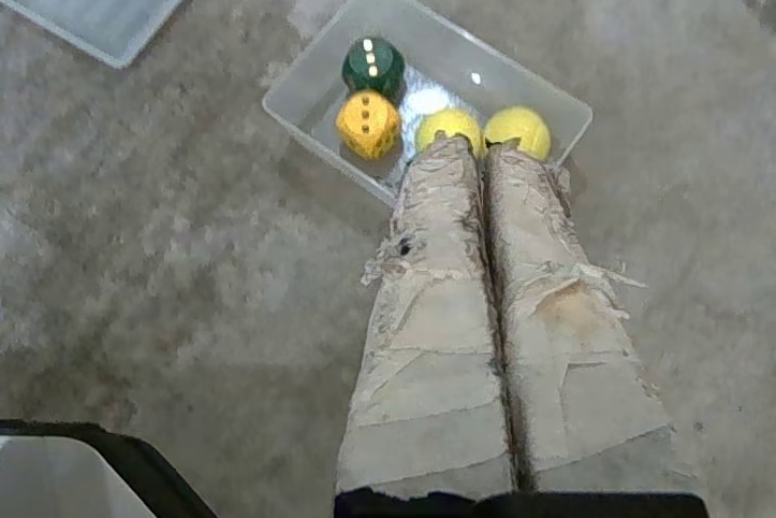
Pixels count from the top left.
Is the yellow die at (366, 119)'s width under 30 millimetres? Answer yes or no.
No
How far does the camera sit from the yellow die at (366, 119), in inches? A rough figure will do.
26
